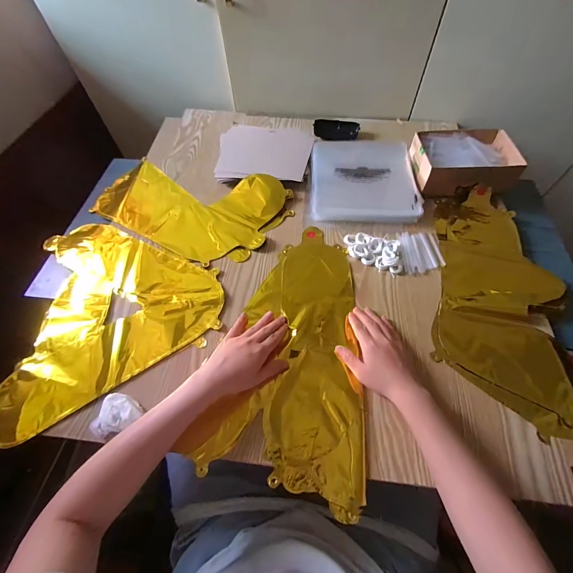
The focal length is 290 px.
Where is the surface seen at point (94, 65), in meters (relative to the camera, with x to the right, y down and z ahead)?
(-0.584, -0.670, 0.894)

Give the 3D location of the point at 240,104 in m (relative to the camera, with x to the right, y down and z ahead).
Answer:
(-0.129, -0.507, 0.819)

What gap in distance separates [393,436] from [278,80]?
862mm

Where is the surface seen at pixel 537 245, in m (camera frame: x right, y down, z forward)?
(0.495, -0.080, 0.581)

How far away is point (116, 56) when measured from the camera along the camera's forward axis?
2.985ft

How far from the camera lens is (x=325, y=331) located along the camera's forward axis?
47.3cm

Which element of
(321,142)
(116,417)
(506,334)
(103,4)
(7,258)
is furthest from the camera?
(7,258)

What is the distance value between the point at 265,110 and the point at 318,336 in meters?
0.70

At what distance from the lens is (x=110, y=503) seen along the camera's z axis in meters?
0.33

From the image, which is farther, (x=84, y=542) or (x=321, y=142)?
(x=321, y=142)

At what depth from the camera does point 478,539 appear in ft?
1.03

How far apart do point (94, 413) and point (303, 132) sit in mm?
724

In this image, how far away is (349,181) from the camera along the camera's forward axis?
0.63 m

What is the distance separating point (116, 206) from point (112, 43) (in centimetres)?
60.1

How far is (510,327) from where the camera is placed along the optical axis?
0.47 metres

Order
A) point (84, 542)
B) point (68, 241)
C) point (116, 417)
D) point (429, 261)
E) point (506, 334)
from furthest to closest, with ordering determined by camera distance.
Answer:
1. point (68, 241)
2. point (429, 261)
3. point (506, 334)
4. point (116, 417)
5. point (84, 542)

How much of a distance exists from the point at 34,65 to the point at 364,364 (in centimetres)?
145.7

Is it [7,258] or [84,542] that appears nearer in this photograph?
[84,542]

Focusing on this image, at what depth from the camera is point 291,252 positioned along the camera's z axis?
1.848ft

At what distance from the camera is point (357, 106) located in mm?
809

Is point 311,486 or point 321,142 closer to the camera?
point 311,486

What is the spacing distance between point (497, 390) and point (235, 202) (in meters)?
0.57

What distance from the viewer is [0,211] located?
0.92 meters
